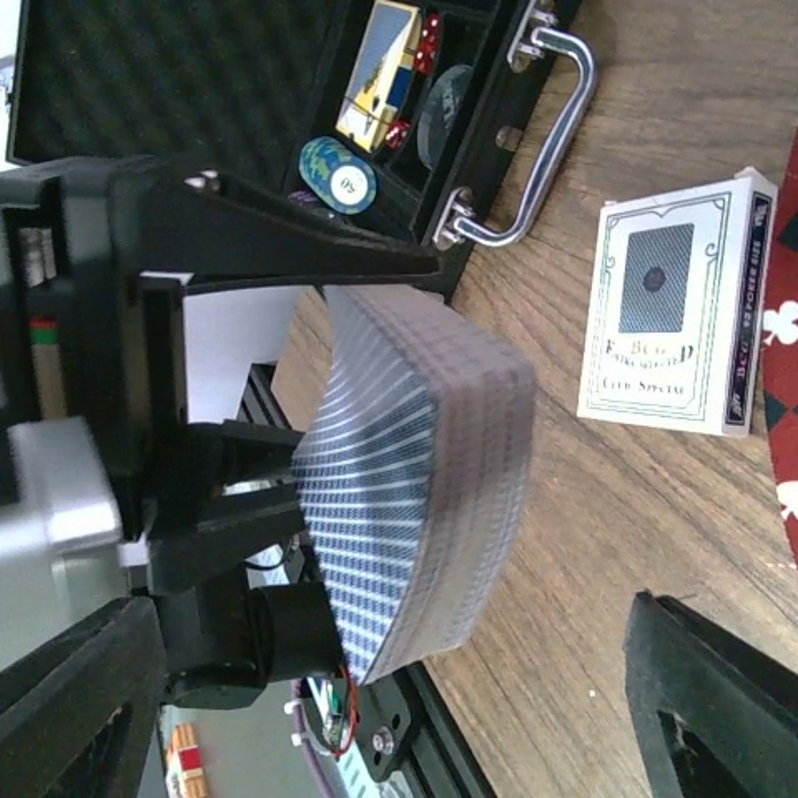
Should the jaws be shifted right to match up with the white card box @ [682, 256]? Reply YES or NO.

YES

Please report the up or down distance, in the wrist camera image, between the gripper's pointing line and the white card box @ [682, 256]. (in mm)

up: 19 millimetres

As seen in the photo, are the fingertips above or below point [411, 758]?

above

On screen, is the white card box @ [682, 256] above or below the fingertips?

above

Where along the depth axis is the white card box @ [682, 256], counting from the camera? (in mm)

roughly 237 millimetres

